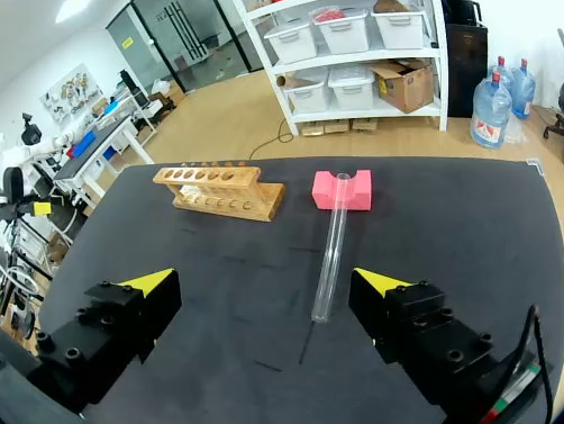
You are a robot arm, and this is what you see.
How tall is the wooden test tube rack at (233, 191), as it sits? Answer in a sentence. It's 8.6 cm tall.
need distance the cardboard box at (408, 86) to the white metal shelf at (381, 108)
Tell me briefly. Close to 26.6 cm.
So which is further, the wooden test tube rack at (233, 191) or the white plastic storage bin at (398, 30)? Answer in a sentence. That's the white plastic storage bin.
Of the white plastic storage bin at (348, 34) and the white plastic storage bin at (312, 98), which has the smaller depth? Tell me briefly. The white plastic storage bin at (348, 34).
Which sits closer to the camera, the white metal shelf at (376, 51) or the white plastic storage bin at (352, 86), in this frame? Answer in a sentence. It looks like the white metal shelf is nearer.
